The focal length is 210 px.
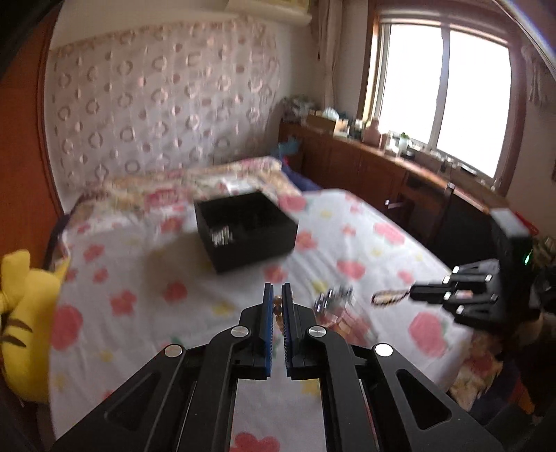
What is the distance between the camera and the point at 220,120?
182.2 centimetres

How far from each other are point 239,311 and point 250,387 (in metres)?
0.096

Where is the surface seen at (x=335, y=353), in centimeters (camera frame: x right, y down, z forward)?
(2.0, 3.9, 6.3)

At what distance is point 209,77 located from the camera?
58.81 inches

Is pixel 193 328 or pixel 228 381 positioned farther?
pixel 193 328

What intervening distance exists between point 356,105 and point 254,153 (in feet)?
3.951

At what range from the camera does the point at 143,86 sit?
4.023 feet

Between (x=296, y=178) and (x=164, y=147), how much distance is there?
1323 millimetres

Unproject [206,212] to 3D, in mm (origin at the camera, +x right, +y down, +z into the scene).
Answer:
(-122, -41, 353)

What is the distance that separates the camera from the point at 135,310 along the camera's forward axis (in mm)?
219

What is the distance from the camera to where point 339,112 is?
191.9cm

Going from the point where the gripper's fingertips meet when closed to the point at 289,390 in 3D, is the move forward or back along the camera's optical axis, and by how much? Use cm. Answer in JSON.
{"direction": "forward", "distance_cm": 4.1}

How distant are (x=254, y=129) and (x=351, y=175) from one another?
1.149 meters

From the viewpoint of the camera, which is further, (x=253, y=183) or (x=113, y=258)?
(x=253, y=183)

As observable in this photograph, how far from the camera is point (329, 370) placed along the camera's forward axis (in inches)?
2.14

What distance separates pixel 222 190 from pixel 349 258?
0.863 m

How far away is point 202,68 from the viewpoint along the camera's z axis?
1.409 meters

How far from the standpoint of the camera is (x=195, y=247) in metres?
0.331

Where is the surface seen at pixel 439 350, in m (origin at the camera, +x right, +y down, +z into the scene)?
(0.223, 0.157, 0.199)

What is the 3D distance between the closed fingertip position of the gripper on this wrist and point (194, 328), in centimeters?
14.8

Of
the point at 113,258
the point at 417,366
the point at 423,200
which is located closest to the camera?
the point at 417,366

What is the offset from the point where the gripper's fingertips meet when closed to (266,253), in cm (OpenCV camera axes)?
(-1.6, -1.0, 18.2)

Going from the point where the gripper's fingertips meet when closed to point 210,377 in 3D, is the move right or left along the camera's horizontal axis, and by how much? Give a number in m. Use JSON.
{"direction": "left", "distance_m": 0.019}

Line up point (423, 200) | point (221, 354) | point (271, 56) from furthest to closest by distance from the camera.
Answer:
point (271, 56) > point (423, 200) > point (221, 354)

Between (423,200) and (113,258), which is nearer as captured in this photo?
(113,258)

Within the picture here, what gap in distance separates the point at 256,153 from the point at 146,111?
1.267m

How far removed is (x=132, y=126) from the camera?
4.552 ft
